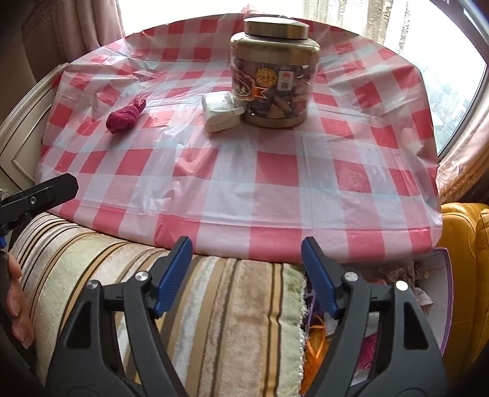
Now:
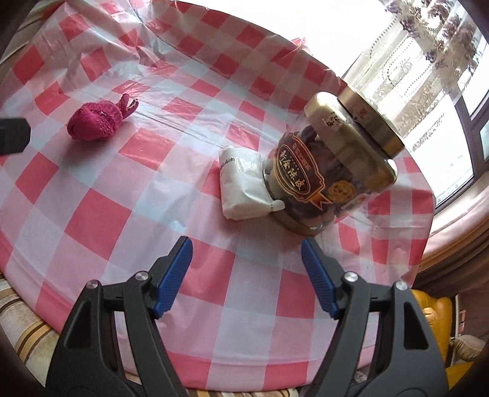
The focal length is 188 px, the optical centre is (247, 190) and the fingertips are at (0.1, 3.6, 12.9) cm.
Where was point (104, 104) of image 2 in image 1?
[124, 108]
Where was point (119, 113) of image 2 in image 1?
[134, 108]
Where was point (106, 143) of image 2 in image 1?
[133, 128]
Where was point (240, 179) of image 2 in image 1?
[209, 105]
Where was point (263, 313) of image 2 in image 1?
[244, 182]
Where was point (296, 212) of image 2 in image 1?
[261, 112]
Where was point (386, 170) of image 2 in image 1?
[299, 48]
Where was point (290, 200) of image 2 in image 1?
[251, 106]
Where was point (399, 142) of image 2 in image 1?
[295, 27]
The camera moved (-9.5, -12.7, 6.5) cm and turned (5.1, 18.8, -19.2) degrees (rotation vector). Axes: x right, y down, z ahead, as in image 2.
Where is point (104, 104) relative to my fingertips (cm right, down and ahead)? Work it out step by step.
Same point in image 1: (124, 108)
Lens distortion: too large to triangulate
Depth by eye ~ 15.4 cm
Right of the camera ~ -16.6 cm
Down from the camera ~ -9.9 cm
From the fingertips = (right, down, depth) - fingertips = (-16.6, -9.9, 15.4) - (0.1, 3.6, 12.9) = (-16.7, -13.5, 2.5) cm
Between the fingers? no
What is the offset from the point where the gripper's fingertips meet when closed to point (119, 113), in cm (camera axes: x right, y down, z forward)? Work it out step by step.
Same point in image 1: (134, 108)
Lens distortion: too large to triangulate
Depth by eye ~ 16.9 cm
Right of the camera ~ -15.1 cm
Down from the camera ~ -9.0 cm
From the fingertips = (right, down, depth) - fingertips = (-15.1, -9.0, 16.9) - (0.1, 3.6, 12.9) = (-15.2, -12.6, 4.0) cm
Between the fingers? no
